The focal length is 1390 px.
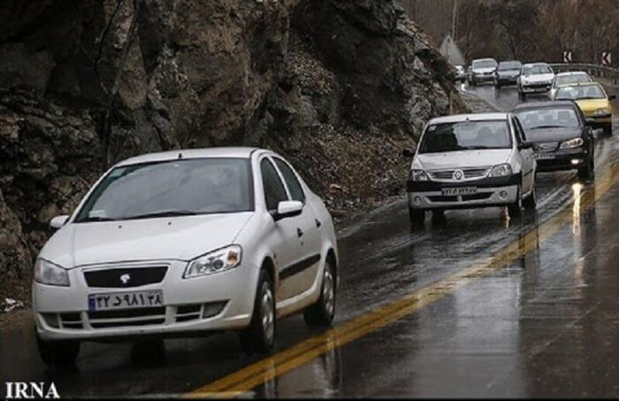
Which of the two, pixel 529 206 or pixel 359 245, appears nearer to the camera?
pixel 359 245

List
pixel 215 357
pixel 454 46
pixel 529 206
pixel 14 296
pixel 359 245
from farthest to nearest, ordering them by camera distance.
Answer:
pixel 454 46
pixel 529 206
pixel 359 245
pixel 14 296
pixel 215 357

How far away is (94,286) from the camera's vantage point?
972 cm

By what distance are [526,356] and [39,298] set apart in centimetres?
350

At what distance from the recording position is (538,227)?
20297 mm

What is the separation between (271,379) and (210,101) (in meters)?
14.6

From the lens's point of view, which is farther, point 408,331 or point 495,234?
point 495,234

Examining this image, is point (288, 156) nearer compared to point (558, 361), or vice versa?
point (558, 361)

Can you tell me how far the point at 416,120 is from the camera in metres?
38.0

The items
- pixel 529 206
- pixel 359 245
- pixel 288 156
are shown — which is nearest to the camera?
pixel 359 245

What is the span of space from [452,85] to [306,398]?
3872 centimetres

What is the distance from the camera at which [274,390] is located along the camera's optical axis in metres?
8.62

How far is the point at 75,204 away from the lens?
17.4 metres

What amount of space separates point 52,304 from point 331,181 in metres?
18.3

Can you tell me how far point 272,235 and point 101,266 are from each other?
144 centimetres

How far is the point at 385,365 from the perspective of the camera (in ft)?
31.8

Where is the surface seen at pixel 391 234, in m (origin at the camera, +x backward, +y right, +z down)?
(-20.91, 1.23, 0.51)

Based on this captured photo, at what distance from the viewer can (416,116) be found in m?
38.3

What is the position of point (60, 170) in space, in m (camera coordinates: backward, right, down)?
(-17.62, -3.16, -0.38)

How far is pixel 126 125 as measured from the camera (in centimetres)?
1969

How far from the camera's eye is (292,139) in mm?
28406

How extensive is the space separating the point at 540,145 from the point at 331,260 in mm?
17441

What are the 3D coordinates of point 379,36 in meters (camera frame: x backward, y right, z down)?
(-35.84, 1.82, -4.22)
